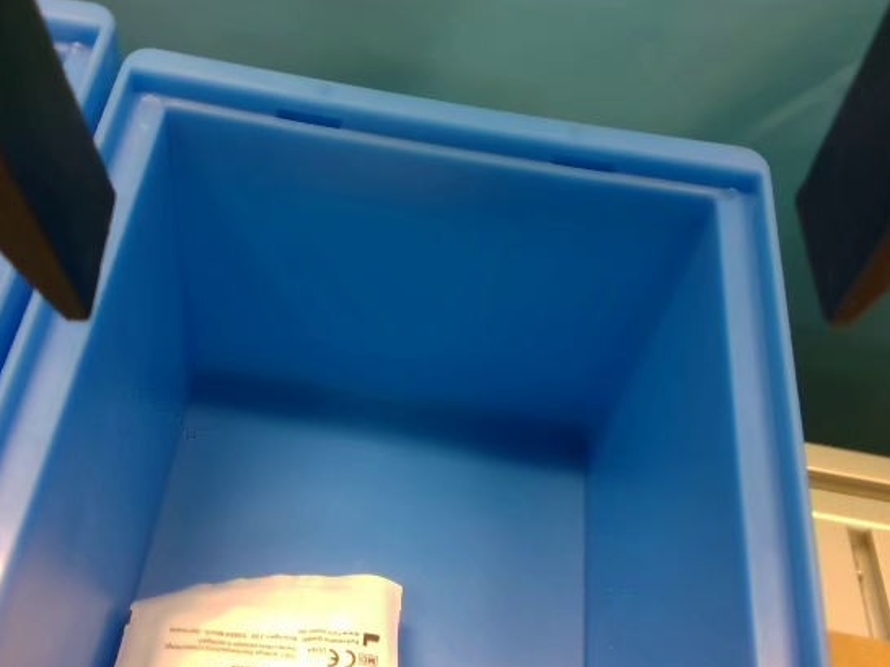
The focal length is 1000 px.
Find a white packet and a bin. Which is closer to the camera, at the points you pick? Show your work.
White packet: at (274, 636), depth ≈ 26.9 cm
Bin: at (455, 351), depth ≈ 30.0 cm
Comparison: 26.9 < 30.0
Closer to the camera: white packet
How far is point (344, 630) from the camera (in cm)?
26.5
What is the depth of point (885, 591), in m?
0.34
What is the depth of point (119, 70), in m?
0.22
